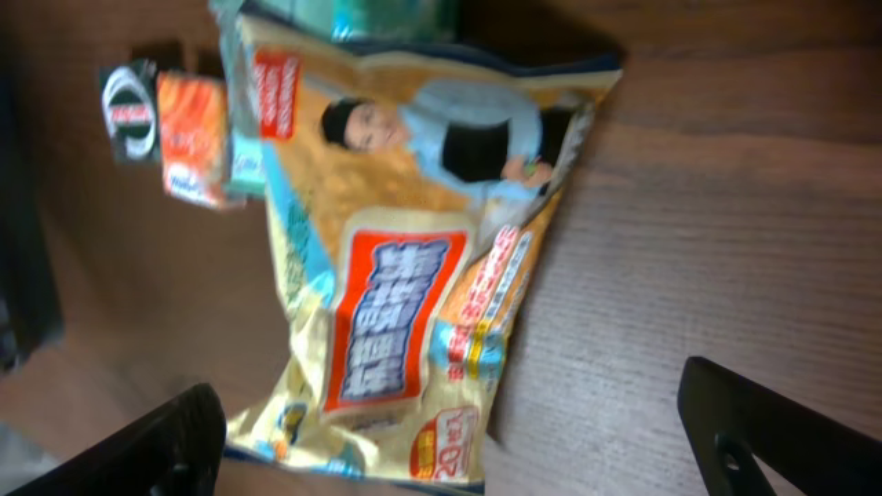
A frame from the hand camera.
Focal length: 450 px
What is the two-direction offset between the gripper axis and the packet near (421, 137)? Left 0.5 cm, up 4.3 cm
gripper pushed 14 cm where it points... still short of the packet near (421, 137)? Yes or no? No
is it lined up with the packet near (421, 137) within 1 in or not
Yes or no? No
